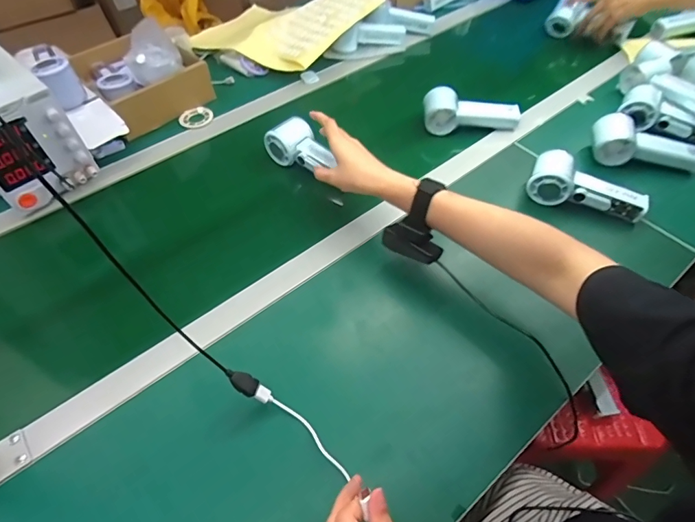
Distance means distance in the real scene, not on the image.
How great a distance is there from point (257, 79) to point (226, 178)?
0.718 ft

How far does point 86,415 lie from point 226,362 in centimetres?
15.1

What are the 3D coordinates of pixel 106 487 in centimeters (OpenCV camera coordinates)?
(-22.8, 21.4, 39.8)

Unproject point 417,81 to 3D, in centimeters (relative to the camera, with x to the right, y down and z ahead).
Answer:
(17.1, -44.0, 103.2)

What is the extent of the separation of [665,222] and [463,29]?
704 millimetres

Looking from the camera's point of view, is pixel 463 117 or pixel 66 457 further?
pixel 463 117

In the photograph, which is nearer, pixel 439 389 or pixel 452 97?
pixel 439 389

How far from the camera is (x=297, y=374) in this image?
45.7 centimetres

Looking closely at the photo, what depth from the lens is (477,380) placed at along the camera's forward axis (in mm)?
457

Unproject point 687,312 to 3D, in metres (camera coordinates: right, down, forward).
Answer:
(0.237, 0.036, 0.294)

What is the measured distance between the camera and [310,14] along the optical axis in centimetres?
88.9

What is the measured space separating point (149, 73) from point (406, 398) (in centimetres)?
63.8

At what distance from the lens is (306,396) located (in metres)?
0.443

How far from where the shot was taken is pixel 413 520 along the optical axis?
0.382 metres

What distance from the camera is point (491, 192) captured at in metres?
0.809

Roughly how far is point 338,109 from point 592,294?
97.0 centimetres

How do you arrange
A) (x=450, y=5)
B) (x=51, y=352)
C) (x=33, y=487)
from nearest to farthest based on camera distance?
(x=33, y=487), (x=51, y=352), (x=450, y=5)

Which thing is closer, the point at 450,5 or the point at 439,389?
the point at 439,389

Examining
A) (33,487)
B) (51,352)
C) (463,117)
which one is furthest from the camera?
(51,352)

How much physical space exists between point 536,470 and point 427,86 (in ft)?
2.765

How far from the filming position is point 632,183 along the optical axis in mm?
710

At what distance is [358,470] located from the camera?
1.332ft

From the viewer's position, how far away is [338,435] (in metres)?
0.423
